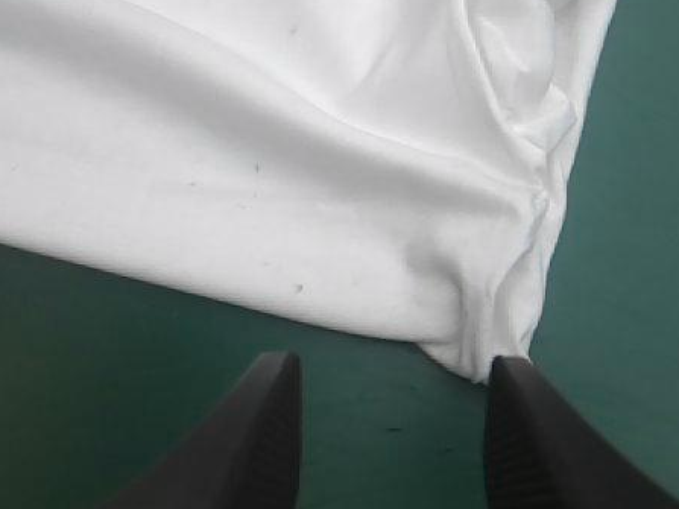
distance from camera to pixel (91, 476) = 11.3 inches.
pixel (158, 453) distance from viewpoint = 11.1 inches.
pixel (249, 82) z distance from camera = 11.5 inches.
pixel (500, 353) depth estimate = 10.0 inches.
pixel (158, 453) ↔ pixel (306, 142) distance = 5.0 inches.
